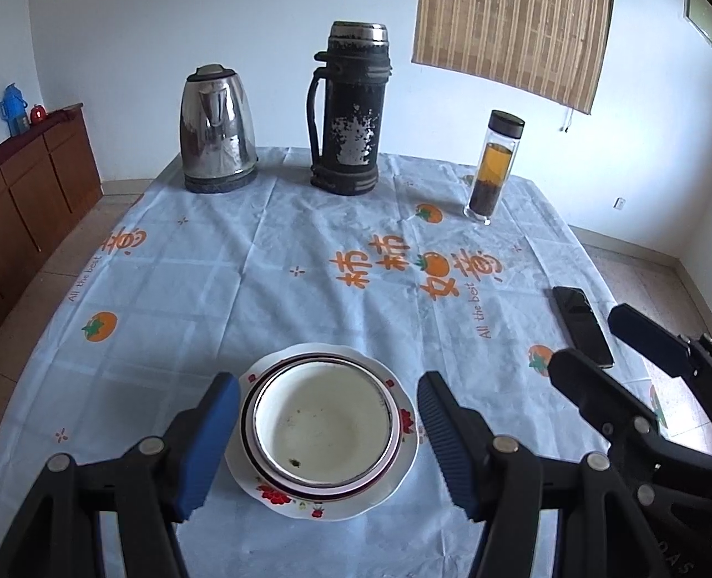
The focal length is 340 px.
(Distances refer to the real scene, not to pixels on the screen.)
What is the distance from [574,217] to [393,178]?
2103 millimetres

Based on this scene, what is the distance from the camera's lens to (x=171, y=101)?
161.7 centimetres

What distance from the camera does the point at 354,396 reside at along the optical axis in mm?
282

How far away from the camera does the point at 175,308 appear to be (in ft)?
1.325

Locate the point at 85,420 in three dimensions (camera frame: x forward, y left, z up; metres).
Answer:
(0.272, 0.304, -0.151)

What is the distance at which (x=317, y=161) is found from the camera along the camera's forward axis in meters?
0.630

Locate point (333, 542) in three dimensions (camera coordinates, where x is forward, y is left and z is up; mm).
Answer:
(242, 15, -227)

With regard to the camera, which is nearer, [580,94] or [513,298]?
[513,298]

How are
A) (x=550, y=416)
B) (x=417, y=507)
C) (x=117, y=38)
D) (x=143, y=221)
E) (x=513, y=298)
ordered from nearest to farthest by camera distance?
(x=417, y=507), (x=550, y=416), (x=513, y=298), (x=143, y=221), (x=117, y=38)

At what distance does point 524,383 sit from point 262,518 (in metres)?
0.339

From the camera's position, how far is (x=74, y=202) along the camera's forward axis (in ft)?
5.551

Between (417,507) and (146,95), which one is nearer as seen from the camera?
(417,507)

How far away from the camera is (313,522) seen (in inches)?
9.98

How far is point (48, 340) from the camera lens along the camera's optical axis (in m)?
0.327

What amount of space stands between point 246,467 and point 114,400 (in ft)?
0.631

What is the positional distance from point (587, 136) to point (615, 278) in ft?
3.452

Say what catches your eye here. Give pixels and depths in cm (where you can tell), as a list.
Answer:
- glass tea bottle [494,165]
- white bowl [323,430]: 28.7 cm
- black phone [584,325]: 45.8 cm
- white plate [388,487]: 25.2 cm
- tall black thermos [350,109]: 52.2 cm
- steel kettle [218,131]: 54.8 cm

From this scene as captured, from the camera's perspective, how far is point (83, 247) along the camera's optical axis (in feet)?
5.284
